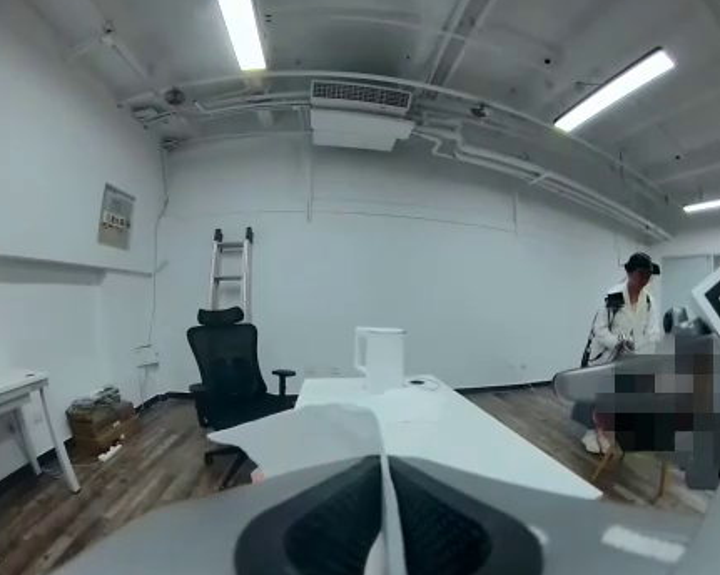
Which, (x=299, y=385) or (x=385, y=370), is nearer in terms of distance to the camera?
(x=385, y=370)

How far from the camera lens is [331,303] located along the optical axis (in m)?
2.44

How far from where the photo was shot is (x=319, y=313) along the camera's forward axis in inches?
95.59

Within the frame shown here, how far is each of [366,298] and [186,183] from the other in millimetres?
2247

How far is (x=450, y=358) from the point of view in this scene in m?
2.51

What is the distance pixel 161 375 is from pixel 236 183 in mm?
2102

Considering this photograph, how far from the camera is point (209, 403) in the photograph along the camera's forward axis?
130.8 centimetres

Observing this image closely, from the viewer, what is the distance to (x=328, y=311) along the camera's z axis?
2435mm

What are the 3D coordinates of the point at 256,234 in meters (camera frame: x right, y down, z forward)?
(-1.007, -0.531, 2.427)

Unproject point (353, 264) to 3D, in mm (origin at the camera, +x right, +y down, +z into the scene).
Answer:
(-66, -222, 2491)

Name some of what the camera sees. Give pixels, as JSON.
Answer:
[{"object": "thin white paper tissue", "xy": [308, 440]}]

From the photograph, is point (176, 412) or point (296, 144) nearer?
point (176, 412)

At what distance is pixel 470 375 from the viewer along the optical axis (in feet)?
8.24

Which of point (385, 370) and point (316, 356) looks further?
point (316, 356)

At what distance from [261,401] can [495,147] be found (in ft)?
10.63

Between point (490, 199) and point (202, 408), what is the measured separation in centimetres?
325.9

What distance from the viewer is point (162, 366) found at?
2170 mm

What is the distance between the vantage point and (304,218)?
2.48 m
